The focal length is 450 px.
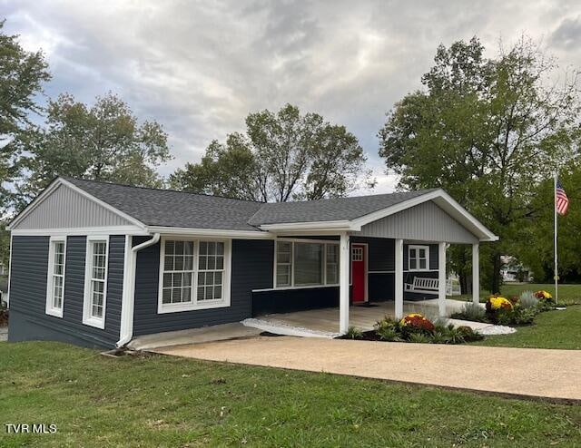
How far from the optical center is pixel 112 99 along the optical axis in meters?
33.6

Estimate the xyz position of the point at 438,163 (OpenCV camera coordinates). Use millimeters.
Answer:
(6863, -2808, 21047)

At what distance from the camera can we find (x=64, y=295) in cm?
1088

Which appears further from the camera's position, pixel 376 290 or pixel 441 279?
pixel 376 290

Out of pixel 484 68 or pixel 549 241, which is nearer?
pixel 549 241

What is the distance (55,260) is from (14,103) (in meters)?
20.3

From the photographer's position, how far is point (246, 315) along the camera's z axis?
1124 cm

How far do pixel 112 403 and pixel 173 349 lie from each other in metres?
2.90

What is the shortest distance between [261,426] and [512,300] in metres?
11.6

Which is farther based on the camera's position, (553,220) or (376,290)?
(553,220)

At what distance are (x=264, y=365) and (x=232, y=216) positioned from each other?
18.9ft

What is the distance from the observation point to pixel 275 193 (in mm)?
34562

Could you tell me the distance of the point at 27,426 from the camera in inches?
190

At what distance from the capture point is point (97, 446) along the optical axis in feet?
13.5

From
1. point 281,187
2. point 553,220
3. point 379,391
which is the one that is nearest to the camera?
point 379,391

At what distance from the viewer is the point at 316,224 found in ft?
32.4

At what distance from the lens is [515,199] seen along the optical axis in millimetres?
18656

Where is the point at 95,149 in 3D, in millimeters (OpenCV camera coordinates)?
(-13383, -5147, 31094)

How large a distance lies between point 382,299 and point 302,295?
4.21m

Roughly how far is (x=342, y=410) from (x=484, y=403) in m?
1.41

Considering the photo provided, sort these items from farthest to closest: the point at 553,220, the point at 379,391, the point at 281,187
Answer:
the point at 281,187 > the point at 553,220 > the point at 379,391

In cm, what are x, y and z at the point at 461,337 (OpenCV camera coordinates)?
(345, 230, 912)

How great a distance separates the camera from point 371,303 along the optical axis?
15195mm
